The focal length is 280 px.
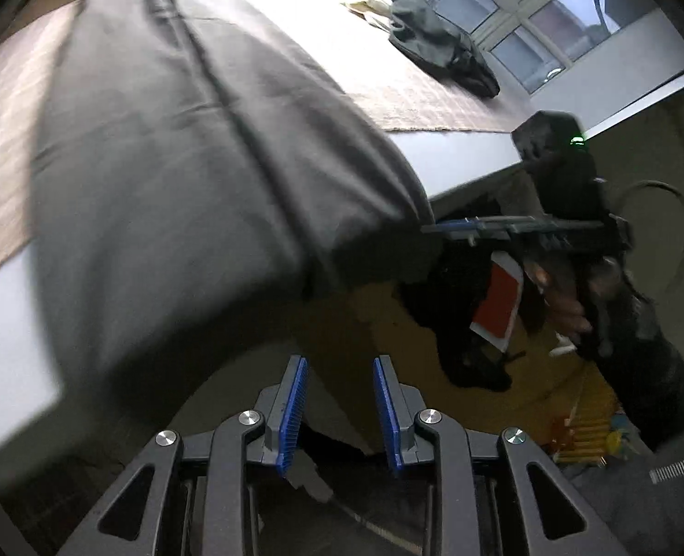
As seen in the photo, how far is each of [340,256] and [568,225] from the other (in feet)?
0.462

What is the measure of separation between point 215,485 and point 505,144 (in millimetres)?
513

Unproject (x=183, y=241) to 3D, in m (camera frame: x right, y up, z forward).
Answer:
(-0.074, 0.018, 0.117)

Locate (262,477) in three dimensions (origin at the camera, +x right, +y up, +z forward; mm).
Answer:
(-23, -57, 64)

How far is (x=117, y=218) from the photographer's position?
0.102 meters

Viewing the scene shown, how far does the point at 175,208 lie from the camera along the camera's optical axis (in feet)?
0.388

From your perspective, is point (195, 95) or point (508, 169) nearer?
point (195, 95)

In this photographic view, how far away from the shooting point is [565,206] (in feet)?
0.420

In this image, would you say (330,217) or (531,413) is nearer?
(330,217)

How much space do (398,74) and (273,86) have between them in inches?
8.28

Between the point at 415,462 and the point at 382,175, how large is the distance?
0.167 m

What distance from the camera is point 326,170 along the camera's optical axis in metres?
0.161

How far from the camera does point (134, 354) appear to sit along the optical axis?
95mm

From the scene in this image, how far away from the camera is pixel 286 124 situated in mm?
155

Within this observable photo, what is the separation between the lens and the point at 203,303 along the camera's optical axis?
0.382 ft

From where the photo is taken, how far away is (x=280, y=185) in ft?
0.469

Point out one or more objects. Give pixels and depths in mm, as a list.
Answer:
- grey garment (199, 170): 127 mm

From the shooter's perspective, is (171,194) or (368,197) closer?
(171,194)
